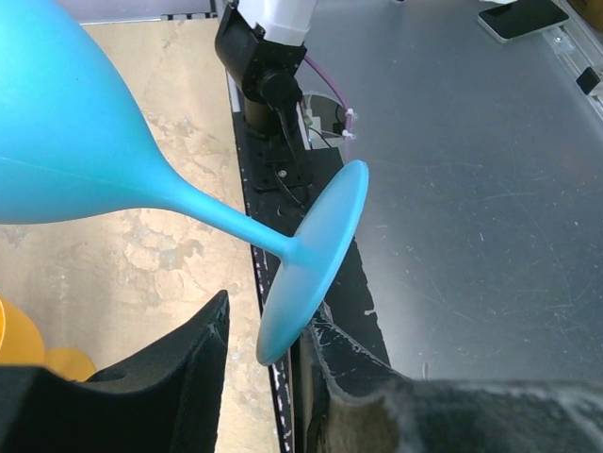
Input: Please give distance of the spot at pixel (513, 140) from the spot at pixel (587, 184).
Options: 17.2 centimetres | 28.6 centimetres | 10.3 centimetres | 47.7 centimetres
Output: 10.3 centimetres
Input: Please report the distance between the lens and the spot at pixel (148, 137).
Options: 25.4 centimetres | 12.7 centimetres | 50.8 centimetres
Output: 12.7 centimetres
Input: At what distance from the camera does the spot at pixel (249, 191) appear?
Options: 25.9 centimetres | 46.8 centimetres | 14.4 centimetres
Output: 46.8 centimetres
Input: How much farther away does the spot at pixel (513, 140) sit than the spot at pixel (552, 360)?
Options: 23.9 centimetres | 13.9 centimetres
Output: 13.9 centimetres
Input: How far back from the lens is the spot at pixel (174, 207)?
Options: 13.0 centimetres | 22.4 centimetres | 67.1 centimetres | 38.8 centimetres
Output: 13.0 centimetres
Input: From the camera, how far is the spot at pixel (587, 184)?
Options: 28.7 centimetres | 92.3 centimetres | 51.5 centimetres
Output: 51.5 centimetres
